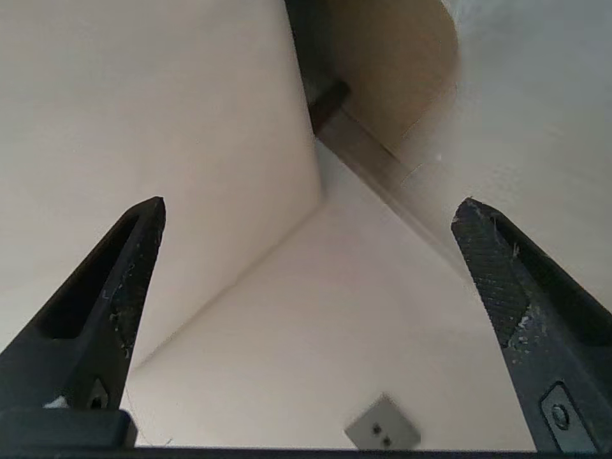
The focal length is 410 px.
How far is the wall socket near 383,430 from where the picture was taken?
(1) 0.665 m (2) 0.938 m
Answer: 1
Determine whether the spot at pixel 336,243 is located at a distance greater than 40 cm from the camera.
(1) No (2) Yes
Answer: 2
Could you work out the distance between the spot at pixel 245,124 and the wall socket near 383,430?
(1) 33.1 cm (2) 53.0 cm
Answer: 2
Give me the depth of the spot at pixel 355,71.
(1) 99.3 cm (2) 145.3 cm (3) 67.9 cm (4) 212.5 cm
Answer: 3
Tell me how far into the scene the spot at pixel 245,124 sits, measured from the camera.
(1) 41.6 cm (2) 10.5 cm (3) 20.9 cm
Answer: 1
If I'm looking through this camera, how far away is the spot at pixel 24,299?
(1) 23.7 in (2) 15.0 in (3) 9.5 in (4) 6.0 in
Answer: 2
